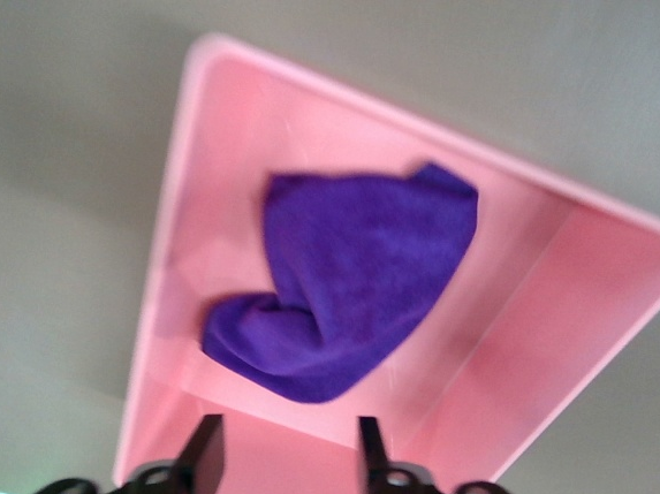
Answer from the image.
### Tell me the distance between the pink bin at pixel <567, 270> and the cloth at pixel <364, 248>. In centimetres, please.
13.0 centimetres

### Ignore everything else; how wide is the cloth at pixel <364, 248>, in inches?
5.2 inches

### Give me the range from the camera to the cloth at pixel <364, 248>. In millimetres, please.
295 millimetres

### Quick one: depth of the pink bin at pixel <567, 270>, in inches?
11.1 inches

